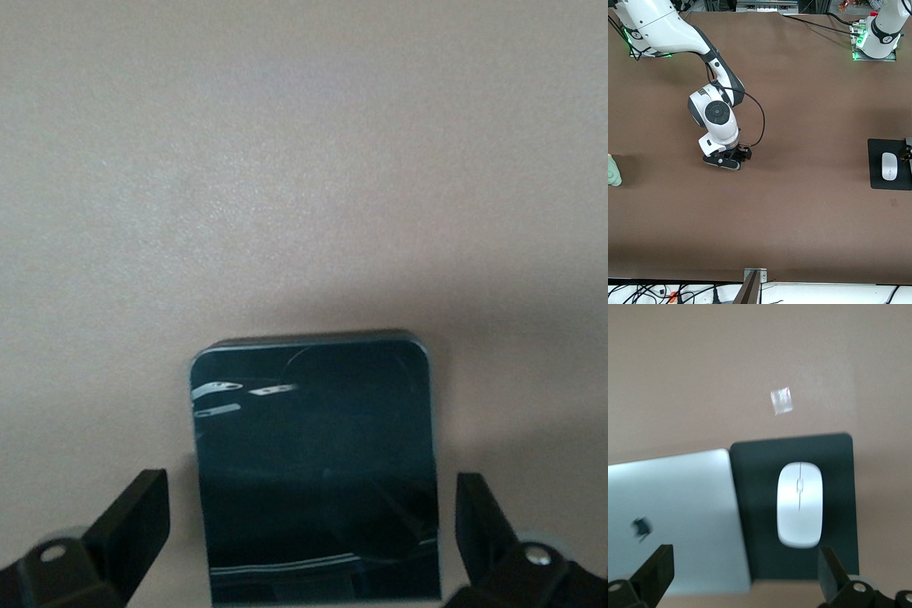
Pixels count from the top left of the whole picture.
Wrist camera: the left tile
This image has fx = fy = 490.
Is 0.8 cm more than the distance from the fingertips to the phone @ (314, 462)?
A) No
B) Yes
A) No
